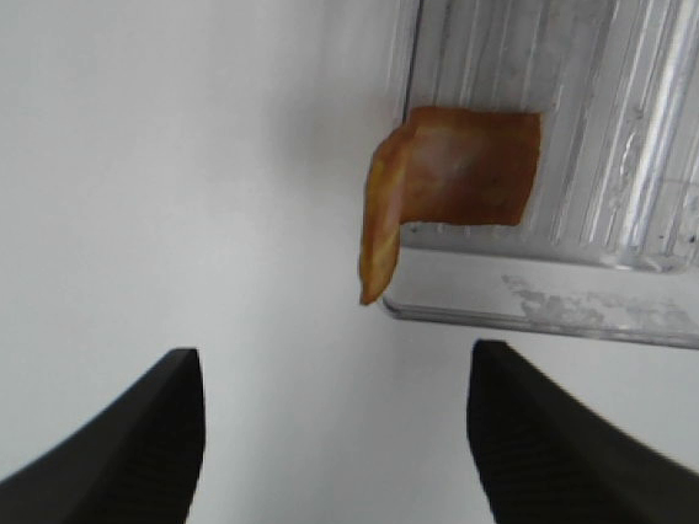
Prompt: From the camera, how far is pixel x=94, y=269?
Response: 244 millimeters.

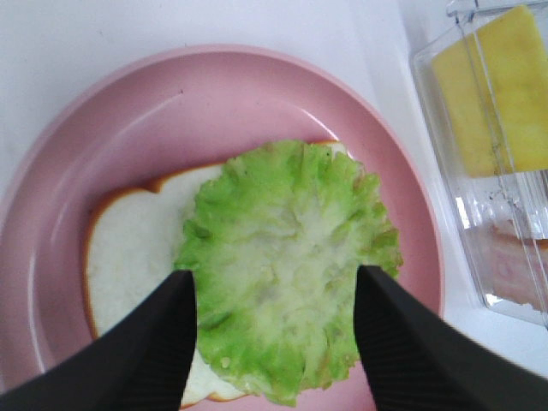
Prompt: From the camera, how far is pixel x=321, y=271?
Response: 201 millimeters.

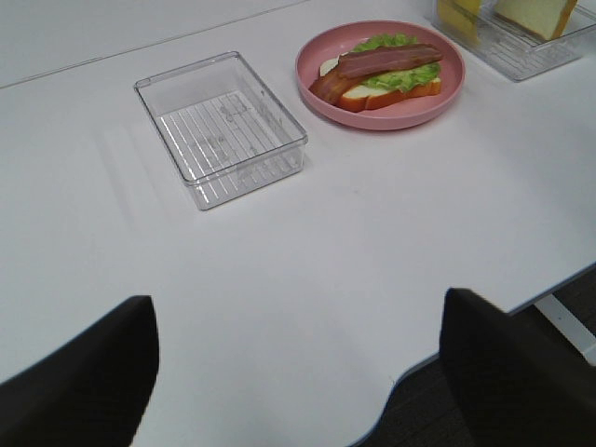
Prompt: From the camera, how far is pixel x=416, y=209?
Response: 460 millimeters.

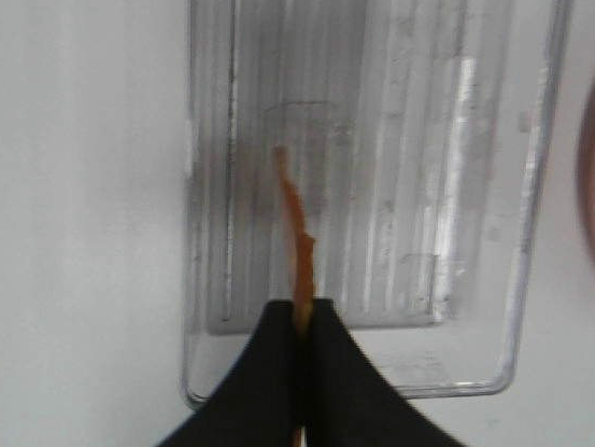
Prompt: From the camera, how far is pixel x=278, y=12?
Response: 225 millimeters.

